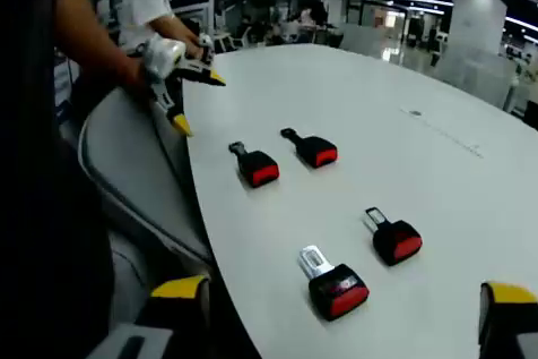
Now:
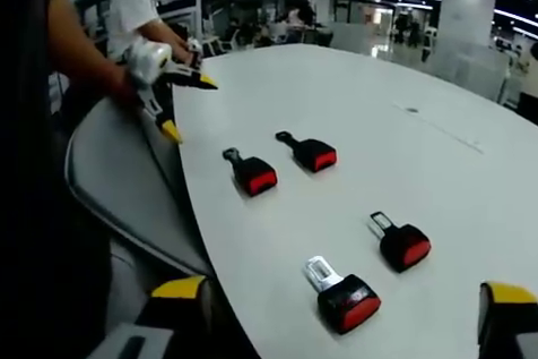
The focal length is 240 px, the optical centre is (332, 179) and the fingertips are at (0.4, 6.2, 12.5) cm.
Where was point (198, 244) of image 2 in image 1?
[200, 230]
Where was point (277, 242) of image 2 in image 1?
[275, 232]
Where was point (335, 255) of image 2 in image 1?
[328, 246]
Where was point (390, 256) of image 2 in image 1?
[382, 250]
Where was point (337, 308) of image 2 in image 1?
[326, 295]
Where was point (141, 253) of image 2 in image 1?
[146, 241]
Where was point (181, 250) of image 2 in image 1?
[184, 235]
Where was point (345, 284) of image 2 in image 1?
[335, 273]
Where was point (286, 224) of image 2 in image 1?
[285, 215]
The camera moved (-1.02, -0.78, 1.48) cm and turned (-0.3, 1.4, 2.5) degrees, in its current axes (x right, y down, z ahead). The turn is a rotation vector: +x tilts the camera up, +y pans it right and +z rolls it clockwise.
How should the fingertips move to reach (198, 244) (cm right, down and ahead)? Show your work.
Match in image 1: (200, 230)
Lens distortion: too large to triangulate
Depth ≈ 28.5 cm
Right of the camera ≈ -18.6 cm
Down from the camera ≈ 8.9 cm
From the fingertips = (right, down, depth) − fingertips = (-18.6, 8.9, 28.5) − (0.4, 6.2, 12.5) = (-19.0, 2.7, 16.0) cm
Would closing now pinch that exact spot? no
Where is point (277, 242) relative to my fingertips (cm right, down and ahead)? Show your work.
Match in image 1: (275, 232)
Lens distortion: small
With the camera's turn undone = (275, 232) rotated by (0.3, -1.4, -2.5) degrees = (271, 234)
Parallax in y = 234 − 242 = -8 px, too small to triangulate
Depth ≈ 28.3 cm
Right of the camera ≈ -6.8 cm
Down from the camera ≈ 7.8 cm
From the fingertips = (right, down, depth) − fingertips = (-6.8, 7.8, 28.3) − (0.4, 6.2, 12.5) = (-7.2, 1.6, 15.8) cm
Would closing now pinch that exact spot? no
